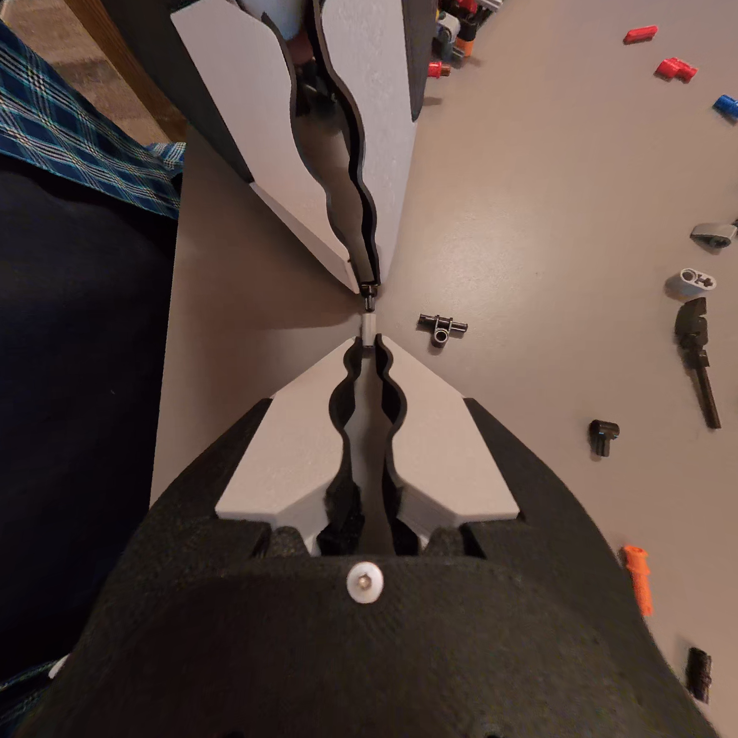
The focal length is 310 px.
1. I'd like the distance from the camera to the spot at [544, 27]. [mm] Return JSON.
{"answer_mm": 188}
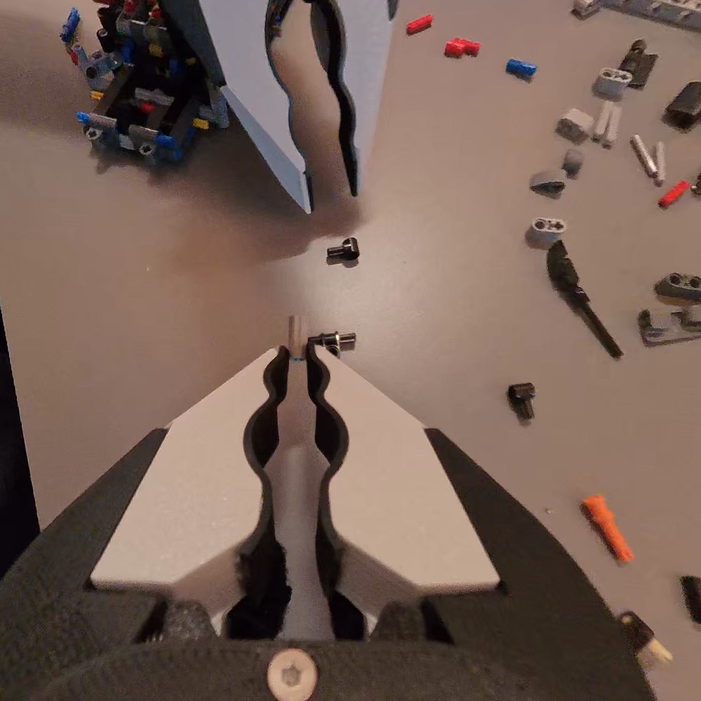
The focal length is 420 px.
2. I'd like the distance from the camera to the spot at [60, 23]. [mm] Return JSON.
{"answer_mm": 269}
